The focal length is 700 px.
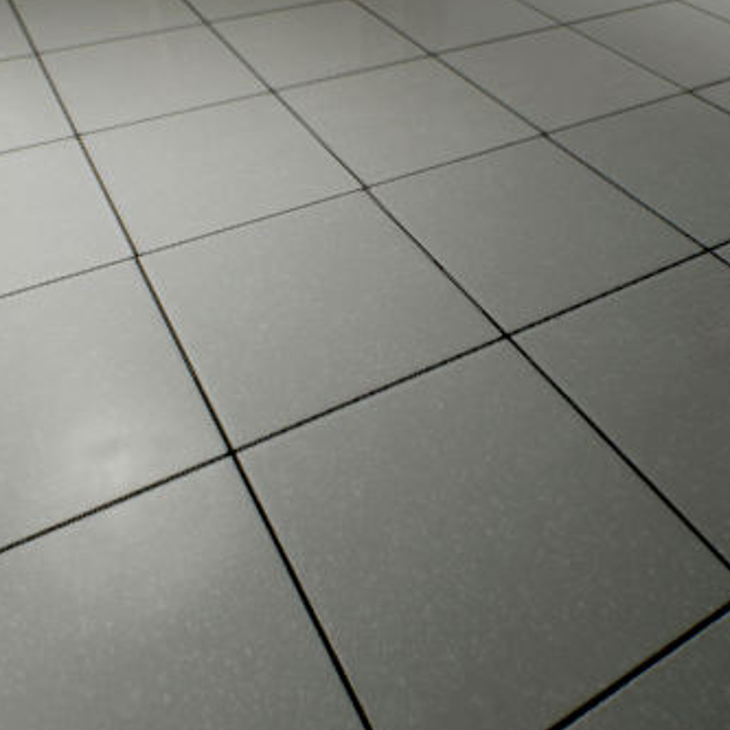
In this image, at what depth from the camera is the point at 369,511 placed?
98 centimetres

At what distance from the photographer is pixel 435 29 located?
2.06 meters

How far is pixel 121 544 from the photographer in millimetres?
942

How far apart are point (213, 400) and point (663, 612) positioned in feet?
2.23

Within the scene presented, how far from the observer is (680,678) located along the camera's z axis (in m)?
0.86

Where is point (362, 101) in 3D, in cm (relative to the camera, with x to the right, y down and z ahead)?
(-1, -68, 175)

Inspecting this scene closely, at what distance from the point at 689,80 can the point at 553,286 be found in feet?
3.37

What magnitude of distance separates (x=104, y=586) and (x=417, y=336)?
60 centimetres

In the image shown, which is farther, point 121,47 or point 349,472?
point 121,47

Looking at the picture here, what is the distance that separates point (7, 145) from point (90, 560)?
110 centimetres

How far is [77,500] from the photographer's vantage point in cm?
98

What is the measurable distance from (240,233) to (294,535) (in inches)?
26.0

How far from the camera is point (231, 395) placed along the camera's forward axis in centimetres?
111

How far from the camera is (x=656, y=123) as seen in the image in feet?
5.61

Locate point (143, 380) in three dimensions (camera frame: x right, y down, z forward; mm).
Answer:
(-353, 19, 1123)

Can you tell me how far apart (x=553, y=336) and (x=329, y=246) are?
1.50 feet

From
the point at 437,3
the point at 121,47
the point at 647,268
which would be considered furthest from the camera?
the point at 437,3

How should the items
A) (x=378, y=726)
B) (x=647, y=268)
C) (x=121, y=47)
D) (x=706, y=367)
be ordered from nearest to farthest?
1. (x=378, y=726)
2. (x=706, y=367)
3. (x=647, y=268)
4. (x=121, y=47)

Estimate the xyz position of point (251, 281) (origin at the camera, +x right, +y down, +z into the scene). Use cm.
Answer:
(-21, -16, 128)

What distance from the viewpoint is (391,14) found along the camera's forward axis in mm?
2136

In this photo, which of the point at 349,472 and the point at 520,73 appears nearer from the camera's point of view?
the point at 349,472

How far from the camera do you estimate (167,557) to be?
932 mm

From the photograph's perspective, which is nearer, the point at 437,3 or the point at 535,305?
the point at 535,305
